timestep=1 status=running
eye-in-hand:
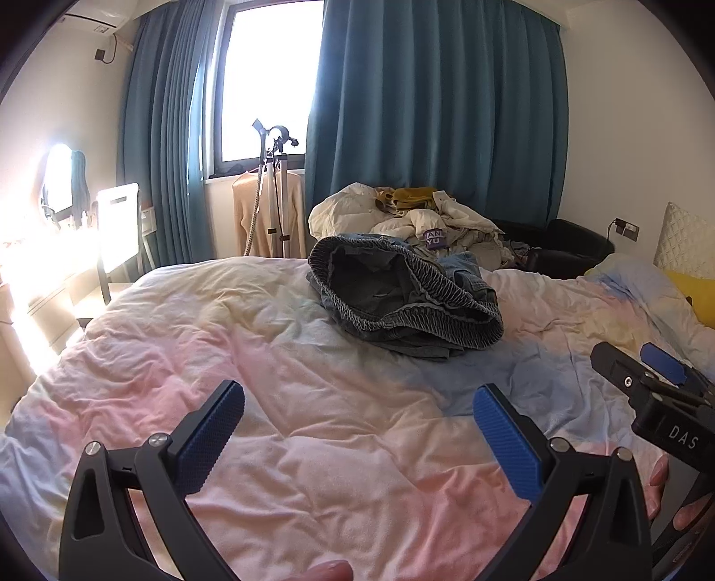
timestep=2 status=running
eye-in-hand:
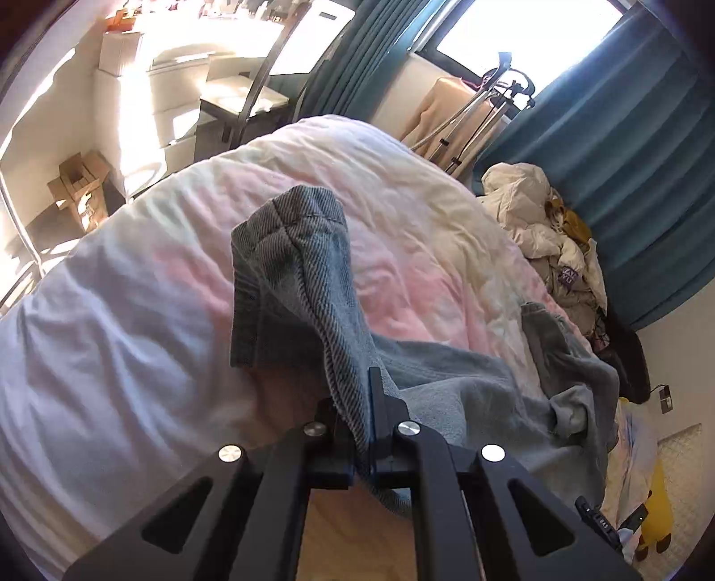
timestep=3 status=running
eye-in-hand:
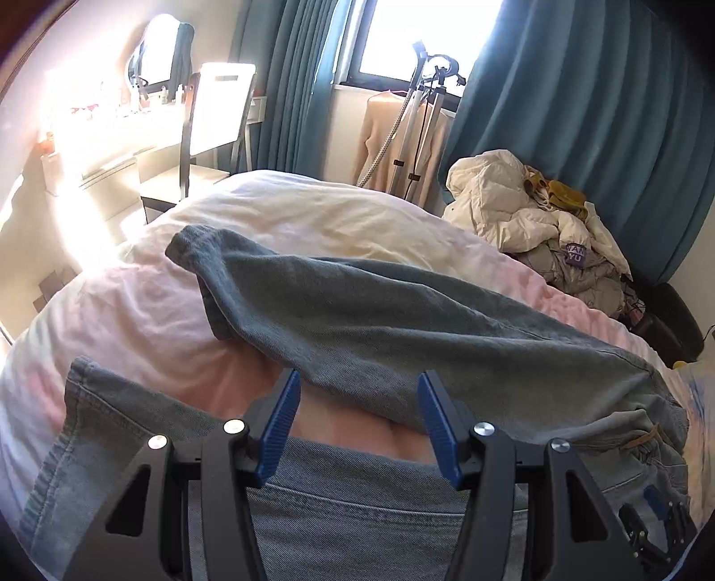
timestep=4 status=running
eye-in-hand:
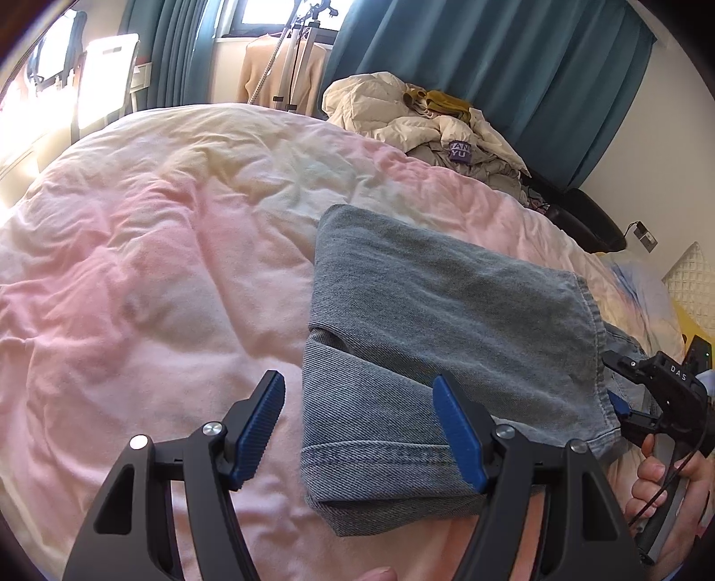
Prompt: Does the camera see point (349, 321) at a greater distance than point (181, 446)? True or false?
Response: true

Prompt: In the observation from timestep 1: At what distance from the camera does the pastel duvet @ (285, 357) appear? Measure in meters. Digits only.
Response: 0.37

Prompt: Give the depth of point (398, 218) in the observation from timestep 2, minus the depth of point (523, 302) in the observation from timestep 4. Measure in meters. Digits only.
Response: 0.18

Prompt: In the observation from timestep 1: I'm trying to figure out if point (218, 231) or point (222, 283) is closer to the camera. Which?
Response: point (222, 283)

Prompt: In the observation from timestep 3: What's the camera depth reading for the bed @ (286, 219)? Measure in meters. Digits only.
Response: 0.34

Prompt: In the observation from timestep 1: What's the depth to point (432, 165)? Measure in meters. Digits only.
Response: 1.38

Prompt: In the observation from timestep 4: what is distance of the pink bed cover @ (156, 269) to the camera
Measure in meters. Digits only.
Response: 0.16

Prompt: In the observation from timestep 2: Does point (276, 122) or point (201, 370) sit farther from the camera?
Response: point (276, 122)

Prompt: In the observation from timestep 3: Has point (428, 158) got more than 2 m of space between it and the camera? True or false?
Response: false

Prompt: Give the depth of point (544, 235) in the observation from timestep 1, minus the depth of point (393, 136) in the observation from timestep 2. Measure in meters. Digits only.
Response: 0.20

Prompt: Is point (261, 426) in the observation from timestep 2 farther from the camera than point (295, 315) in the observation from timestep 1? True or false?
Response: false

